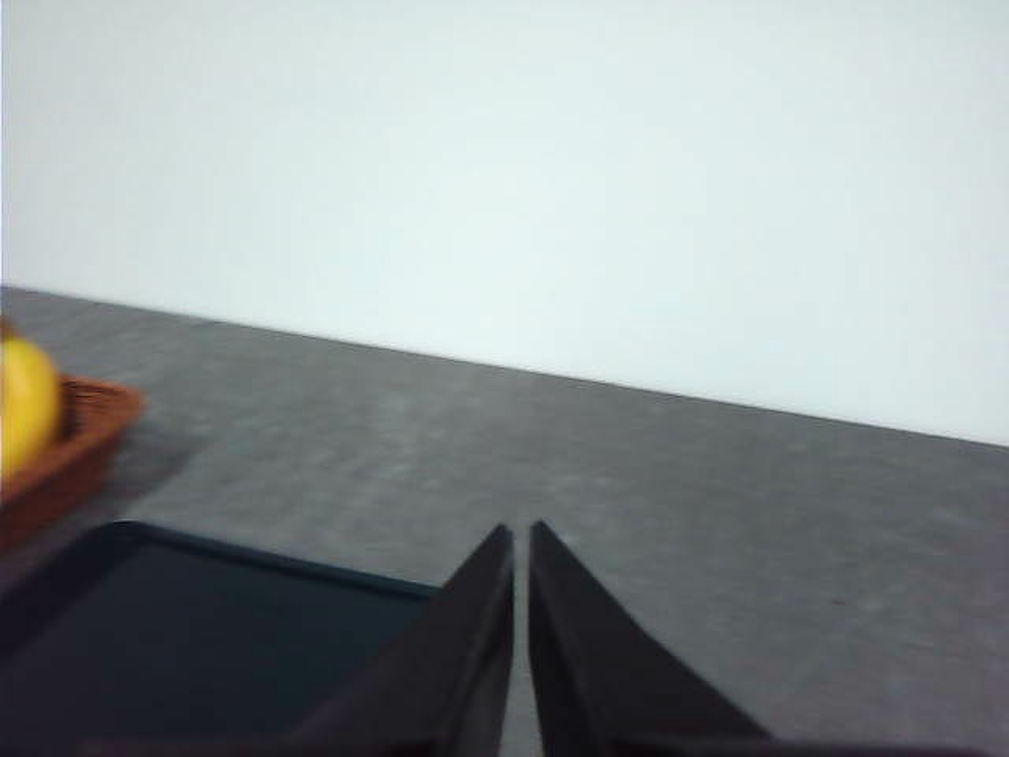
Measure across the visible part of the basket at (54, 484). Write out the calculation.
True span ≈ 12.8 cm
Edges: (19, 543), (109, 382)
Span in pixels = √((109 - 19)² + (543 - 382)²) = 184 px
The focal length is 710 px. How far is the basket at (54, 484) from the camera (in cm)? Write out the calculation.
Depth = focal length · true span / span in pixels = 710 · 12.8 / 184 = 49.4 cm
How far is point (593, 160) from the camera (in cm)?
67.0
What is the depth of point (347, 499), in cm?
53.9
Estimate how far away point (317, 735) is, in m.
0.065
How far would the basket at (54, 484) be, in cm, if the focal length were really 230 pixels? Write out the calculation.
Depth = focal length · true span / span in pixels = 230 · 12.8 / 184 = 16.0 cm
